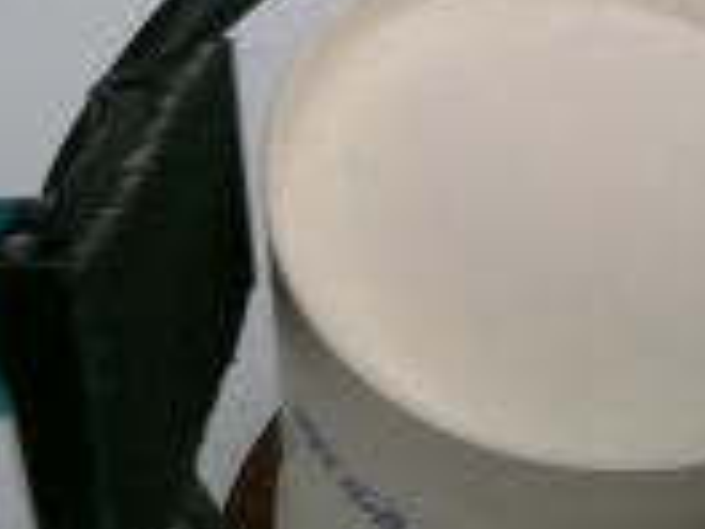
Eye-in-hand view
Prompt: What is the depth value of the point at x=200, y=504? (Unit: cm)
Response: The point at x=200, y=504 sits about 16.4 cm away.

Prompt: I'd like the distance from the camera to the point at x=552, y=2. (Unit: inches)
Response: About 3.8 in.

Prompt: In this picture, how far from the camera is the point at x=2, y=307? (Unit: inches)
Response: Depth: 3.0 in.

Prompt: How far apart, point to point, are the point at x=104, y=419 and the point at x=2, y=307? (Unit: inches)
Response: Around 0.4 in, point to point.

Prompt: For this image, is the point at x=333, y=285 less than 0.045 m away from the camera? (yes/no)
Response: no

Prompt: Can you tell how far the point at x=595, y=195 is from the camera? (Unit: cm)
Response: Roughly 8.8 cm.

